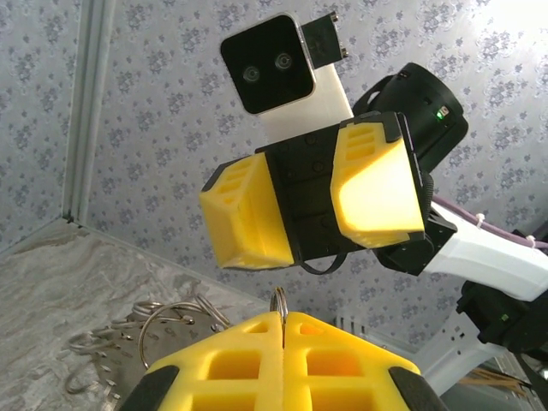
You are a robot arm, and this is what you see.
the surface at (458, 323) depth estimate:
0.455 m
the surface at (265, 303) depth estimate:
0.854 m
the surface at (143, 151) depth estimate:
0.773 m
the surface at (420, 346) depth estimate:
0.878 m
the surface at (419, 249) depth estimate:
0.273 m
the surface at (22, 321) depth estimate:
0.566 m
